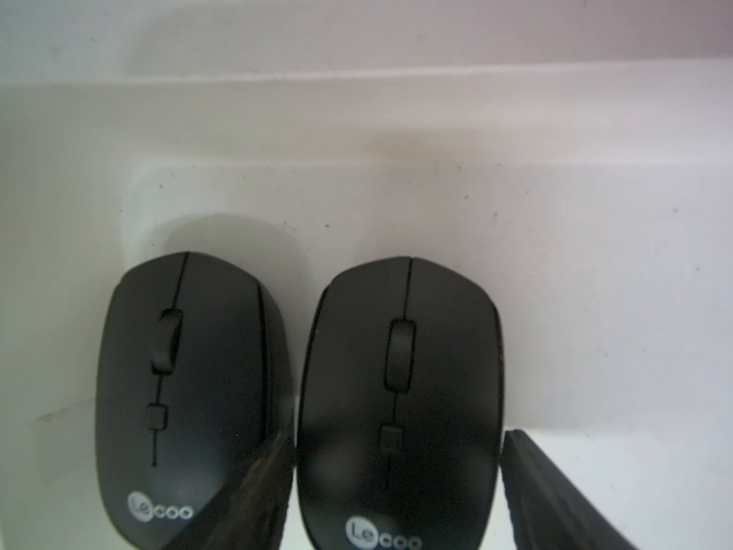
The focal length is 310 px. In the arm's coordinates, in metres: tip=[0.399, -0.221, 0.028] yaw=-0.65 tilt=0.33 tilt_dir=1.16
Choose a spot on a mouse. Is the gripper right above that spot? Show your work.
Mouse: at (400, 394)
Spot straight below the gripper: (400, 445)
Offset right in the picture ~ 0.001 m
Offset up in the picture ~ 0.021 m
Picture right, in the arm's axes = (cos(yaw), sin(yaw)) = (cos(-0.65), sin(-0.65)) = (0.796, -0.605)
Picture up, in the arm's axes = (-sin(yaw), cos(yaw)) = (0.605, 0.796)
Move = offset right * picture right + offset up * picture up = 0.001 * (0.796, -0.605) + 0.021 * (0.605, 0.796) = (0.014, 0.016) m
Target = tip + move = (0.399, -0.221) + (0.014, 0.016) = (0.413, -0.205) m
Length of the move = sqrt(0.014**2 + 0.016**2) = 0.021 m
Lined up (within 0.02 m)? 0.021 >= 0.02, so no
